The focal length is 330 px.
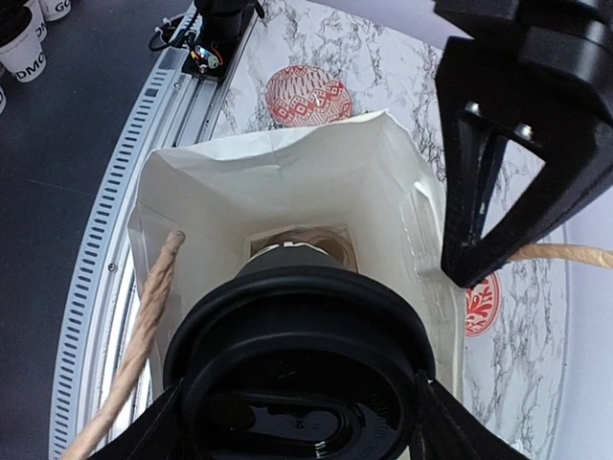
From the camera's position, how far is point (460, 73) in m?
0.092

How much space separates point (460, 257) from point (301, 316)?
0.069 metres

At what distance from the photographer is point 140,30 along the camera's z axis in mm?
455

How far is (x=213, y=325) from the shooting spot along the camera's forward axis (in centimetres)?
8.8

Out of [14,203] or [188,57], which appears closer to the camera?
[14,203]

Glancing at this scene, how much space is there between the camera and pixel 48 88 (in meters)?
0.392

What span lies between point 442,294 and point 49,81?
1.969 feet

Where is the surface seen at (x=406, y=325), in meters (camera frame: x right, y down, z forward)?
(0.030, 0.027, 0.087)

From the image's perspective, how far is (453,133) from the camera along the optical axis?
10.4 centimetres

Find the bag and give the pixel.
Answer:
[287, 182]

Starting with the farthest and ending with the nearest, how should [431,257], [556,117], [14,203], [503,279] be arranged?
[503,279]
[14,203]
[431,257]
[556,117]

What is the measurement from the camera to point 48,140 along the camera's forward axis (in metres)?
0.374

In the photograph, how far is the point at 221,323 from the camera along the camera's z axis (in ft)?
0.282

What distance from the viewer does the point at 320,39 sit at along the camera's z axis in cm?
52.5

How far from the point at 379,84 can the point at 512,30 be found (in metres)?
0.512

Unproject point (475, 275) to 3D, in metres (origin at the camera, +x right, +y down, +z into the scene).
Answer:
(0.064, 0.017, 0.108)

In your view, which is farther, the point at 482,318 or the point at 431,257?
the point at 482,318

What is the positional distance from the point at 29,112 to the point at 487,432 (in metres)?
0.607
